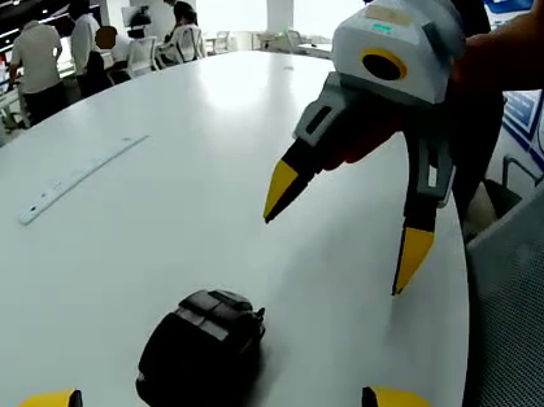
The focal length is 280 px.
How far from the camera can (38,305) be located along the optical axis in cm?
19.1

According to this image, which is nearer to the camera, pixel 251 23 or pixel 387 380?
pixel 387 380

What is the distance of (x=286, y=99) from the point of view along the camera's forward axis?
2.342ft

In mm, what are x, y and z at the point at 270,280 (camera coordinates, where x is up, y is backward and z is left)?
(-71, -247, 1)

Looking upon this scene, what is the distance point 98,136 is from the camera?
0.506 m

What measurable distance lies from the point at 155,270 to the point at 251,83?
758 mm

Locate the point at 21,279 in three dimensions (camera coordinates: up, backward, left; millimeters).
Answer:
(-72, -212, 287)

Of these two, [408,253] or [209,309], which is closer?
[209,309]

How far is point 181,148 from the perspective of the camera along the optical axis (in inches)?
17.59

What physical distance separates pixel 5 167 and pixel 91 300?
555 millimetres

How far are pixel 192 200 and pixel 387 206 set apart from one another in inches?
10.19

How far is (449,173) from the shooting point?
6.52 inches

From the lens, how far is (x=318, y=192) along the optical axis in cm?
36.7

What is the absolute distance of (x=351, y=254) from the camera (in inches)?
11.11

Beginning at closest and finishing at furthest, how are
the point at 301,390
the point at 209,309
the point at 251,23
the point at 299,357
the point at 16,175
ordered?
1. the point at 209,309
2. the point at 301,390
3. the point at 299,357
4. the point at 16,175
5. the point at 251,23

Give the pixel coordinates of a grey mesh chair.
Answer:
[542, 318]

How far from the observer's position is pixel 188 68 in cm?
112.0

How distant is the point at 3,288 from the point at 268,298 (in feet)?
1.024
